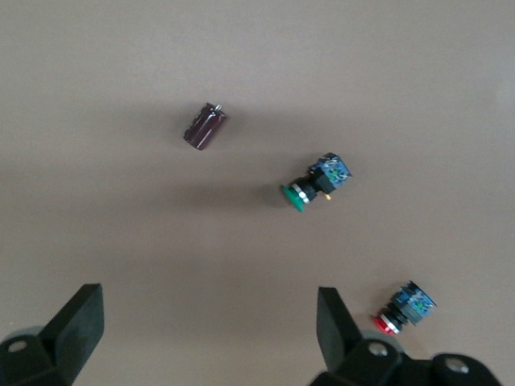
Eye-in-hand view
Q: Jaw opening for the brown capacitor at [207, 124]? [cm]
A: 2.9
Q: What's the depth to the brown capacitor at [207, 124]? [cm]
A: 42.1
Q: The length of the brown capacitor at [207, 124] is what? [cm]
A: 5.6
